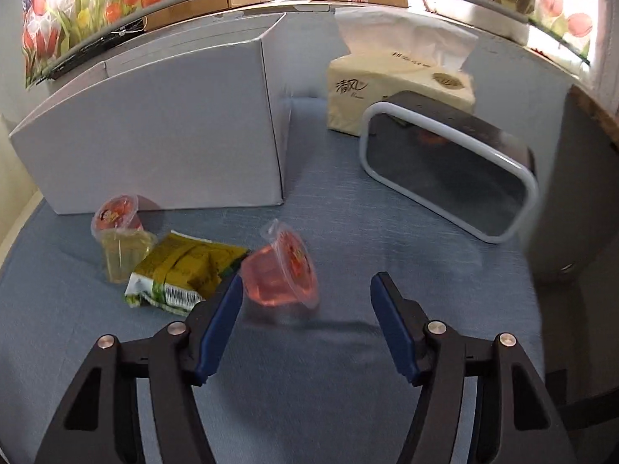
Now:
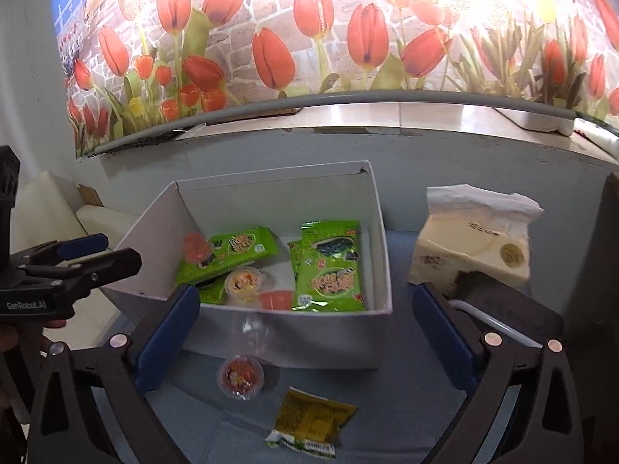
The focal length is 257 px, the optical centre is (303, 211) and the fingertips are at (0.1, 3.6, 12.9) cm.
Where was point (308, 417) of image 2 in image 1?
[177, 253]
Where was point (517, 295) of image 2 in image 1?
[459, 111]
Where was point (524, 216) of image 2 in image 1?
[457, 44]
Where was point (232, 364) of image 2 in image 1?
[108, 204]
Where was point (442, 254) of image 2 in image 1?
[360, 74]
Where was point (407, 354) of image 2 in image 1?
[323, 192]
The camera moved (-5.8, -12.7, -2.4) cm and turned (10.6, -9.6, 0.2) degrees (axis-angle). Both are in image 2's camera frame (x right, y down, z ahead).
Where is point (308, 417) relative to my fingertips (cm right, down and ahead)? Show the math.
Match in image 1: (177, 253)
Lens distortion: too large to triangulate
Depth by eye ~ 17.2 cm
Right of the camera ~ 0.4 cm
Down from the camera ~ 18.1 cm
Offset = (right, down, depth) - fingertips = (0.4, 18.1, 17.2) - (0.1, 3.6, 12.9) = (0.3, 14.5, 4.3) cm
Between the fingers? no
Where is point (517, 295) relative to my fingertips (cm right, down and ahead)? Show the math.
Match in image 1: (459, 111)
Lens distortion: too large to triangulate
Depth by eye ~ 17.0 cm
Right of the camera ~ 20.2 cm
Down from the camera ~ 8.0 cm
Offset = (right, down, depth) - fingertips = (20.2, 8.0, 17.0) - (0.1, 3.6, 12.9) = (20.1, 4.4, 4.1) cm
Between the fingers? no
